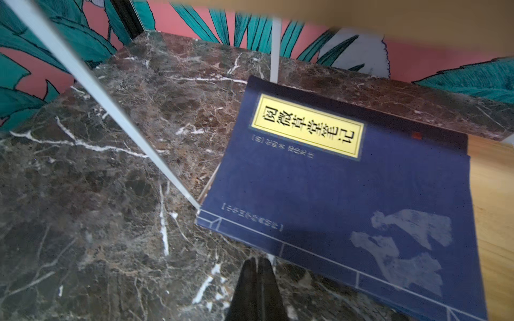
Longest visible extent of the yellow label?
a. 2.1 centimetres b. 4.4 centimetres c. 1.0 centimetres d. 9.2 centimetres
d
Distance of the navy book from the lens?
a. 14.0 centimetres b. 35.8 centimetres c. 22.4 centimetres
a
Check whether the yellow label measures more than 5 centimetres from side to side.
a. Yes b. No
b
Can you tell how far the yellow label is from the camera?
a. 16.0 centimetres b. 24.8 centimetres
a
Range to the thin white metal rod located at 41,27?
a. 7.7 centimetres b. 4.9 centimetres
b
